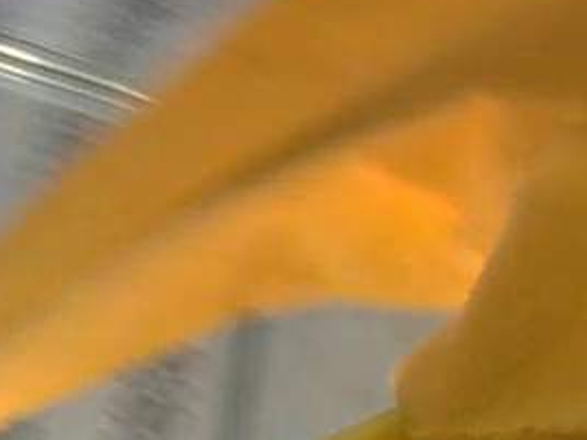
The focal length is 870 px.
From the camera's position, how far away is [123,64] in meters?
0.91

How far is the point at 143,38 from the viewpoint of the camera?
2.812 ft

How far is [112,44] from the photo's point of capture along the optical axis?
876mm

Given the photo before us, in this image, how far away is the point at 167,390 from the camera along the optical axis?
0.91 meters

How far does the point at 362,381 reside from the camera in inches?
26.10

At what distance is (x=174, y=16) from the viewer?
80.8 cm

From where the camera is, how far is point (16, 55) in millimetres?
890

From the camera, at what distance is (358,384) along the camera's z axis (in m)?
0.67
